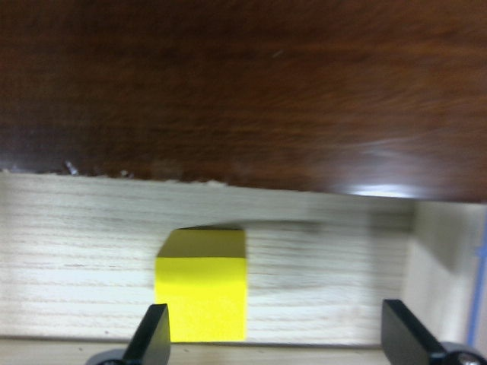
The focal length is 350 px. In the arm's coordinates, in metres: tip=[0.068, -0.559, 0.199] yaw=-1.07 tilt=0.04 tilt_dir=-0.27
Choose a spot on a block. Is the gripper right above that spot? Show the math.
Block: at (202, 293)
Going straight down, the gripper lands at: (261, 258)
Gap right in the image ≈ -0.035 m
Gap up in the image ≈ -0.003 m
Image right, in the arm's axes = (cos(yaw), sin(yaw)) = (cos(-1.07), sin(-1.07)) = (0.480, -0.877)
Image up, in the arm's axes = (-sin(yaw), cos(yaw)) = (0.877, 0.480)
Move = gap right × image right + gap up × image up = -0.035 × (0.480, -0.877) + (-0.003) × (0.877, 0.480) = (-0.019, 0.029) m
Goal = tip + move = (0.068, -0.559) + (-0.019, 0.029) = (0.049, -0.530) m
Distance to move = √((-0.019)² + 0.029²) = 0.035 m
Lined up (within 0.02 m)? 0.035 ≥ 0.02, so no
